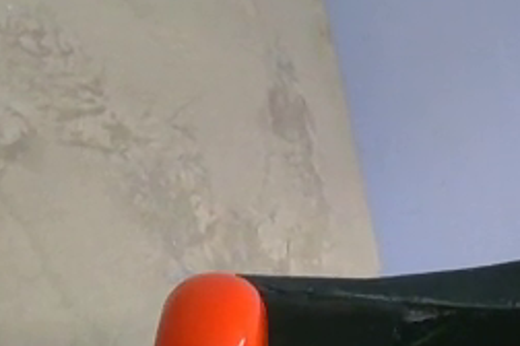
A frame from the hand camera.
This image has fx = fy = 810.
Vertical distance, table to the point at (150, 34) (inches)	0.0
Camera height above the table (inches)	9.4
